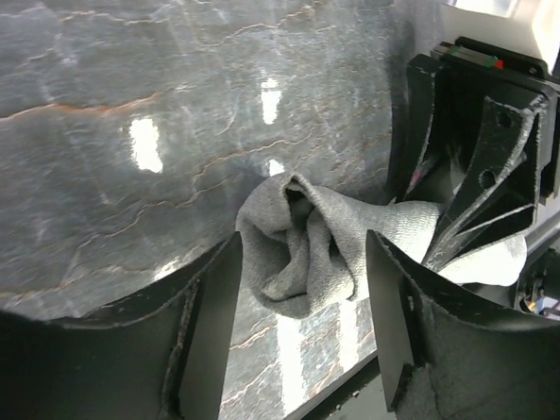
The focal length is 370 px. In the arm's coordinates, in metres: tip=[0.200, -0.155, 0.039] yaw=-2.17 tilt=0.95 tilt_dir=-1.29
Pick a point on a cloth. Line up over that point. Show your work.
Cloth: pixel (303, 230)
Where the gripper would land: (268, 228)
Offset right in the picture ≈ 0.015 m
Offset up in the picture ≈ -0.003 m
Picture right, in the arm's axes = (cos(yaw), sin(yaw)) = (cos(-2.17), sin(-2.17)) = (-0.564, -0.826)
Picture up, in the arm's axes = (-sin(yaw), cos(yaw)) = (0.826, -0.564)
Move = offset right × picture right + offset up × picture up = 0.015 × (-0.564, -0.826) + (-0.003) × (0.826, -0.564) = (-0.011, -0.011) m
Goal = tip + move = (0.200, -0.155) + (-0.011, -0.011) = (0.189, -0.166) m
Distance to move = √((-0.011)² + (-0.011)²) = 0.016 m
Lined up already (within 0.02 m)? 0.016 < 0.02, so yes
